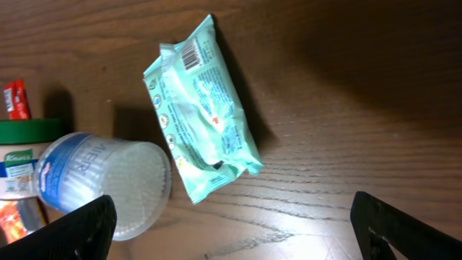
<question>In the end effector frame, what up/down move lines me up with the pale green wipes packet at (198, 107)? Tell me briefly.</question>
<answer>Looks like 1.0cm up.</answer>
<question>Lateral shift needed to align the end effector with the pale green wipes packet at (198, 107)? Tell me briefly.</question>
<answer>For the pale green wipes packet at (198, 107): 2.4cm to the left.</answer>
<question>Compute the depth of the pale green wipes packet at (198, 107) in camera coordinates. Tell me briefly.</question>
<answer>18.3cm, roughly.</answer>
